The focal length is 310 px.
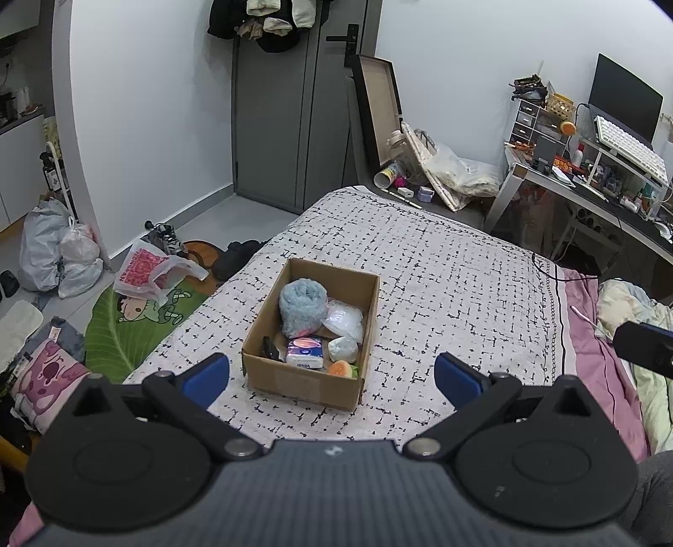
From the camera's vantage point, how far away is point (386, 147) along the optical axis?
1.06 m

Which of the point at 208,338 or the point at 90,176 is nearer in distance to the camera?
the point at 208,338

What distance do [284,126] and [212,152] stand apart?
432 millimetres

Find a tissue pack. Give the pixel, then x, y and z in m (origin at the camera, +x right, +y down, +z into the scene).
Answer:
(305, 352), at (-0.038, 0.102, 0.431)

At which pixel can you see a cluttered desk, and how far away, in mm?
(589,177), 751 mm

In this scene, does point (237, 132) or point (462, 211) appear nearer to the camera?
point (462, 211)

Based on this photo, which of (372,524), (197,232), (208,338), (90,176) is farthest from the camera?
(197,232)

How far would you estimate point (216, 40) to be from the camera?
1140 mm

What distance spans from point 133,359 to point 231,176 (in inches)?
50.07

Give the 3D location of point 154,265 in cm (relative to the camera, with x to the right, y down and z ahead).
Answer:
(-70.9, -6.0, 109.7)

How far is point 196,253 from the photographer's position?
1362 mm

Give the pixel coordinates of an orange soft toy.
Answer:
[343, 369]

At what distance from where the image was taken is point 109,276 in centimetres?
116.3

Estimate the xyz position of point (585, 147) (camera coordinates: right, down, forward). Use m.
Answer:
(0.947, -0.496, 0.802)

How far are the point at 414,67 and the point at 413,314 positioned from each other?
1.06 metres

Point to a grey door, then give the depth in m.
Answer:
(295, 118), 1.409 m

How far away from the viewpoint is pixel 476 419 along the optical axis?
2.68 inches

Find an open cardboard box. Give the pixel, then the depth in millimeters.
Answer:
[269,370], 375 millimeters

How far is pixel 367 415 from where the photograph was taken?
1.345ft

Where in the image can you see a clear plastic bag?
(345, 320)

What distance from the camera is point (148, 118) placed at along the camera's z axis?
1066mm

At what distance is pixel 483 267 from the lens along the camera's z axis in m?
0.69

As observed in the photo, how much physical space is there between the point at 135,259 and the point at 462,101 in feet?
4.84
